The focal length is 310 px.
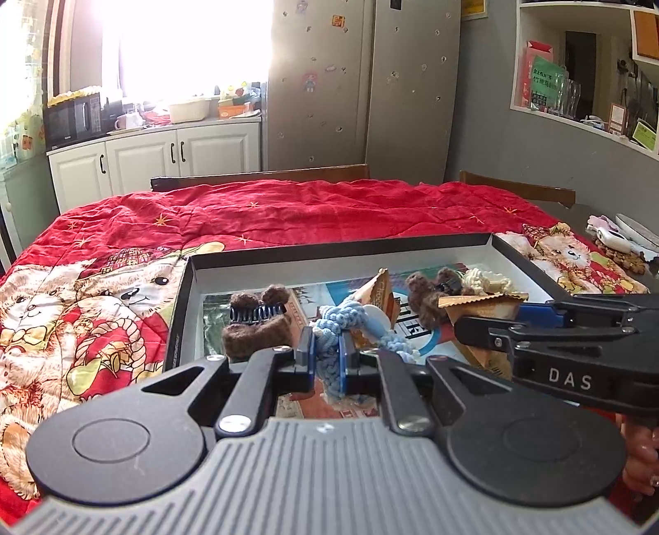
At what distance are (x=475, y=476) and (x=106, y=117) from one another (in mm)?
1981

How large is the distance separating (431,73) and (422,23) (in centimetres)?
26.3

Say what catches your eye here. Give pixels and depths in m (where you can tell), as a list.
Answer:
- blue rope toy [344,317]
- red quilt [288,210]: 0.405 m

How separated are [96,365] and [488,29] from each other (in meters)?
1.735

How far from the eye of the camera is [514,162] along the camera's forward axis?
1.089 meters

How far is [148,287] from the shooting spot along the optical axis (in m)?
0.255

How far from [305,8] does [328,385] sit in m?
1.360

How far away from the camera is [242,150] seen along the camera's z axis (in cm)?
152.8

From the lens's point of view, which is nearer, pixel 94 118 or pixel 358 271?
pixel 358 271

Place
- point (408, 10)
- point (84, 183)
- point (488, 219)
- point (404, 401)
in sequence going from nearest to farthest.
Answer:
1. point (404, 401)
2. point (488, 219)
3. point (408, 10)
4. point (84, 183)

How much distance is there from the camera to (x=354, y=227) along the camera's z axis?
392 mm

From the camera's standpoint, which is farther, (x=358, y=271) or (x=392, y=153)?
(x=392, y=153)

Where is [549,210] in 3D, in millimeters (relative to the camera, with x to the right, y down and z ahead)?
(547, -126, 601)

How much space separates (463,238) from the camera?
309mm

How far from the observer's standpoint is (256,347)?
0.177 m

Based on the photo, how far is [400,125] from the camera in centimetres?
130.2

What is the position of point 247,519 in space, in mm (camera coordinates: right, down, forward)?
(-12, 40, 33)

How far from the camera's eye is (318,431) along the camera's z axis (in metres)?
0.057
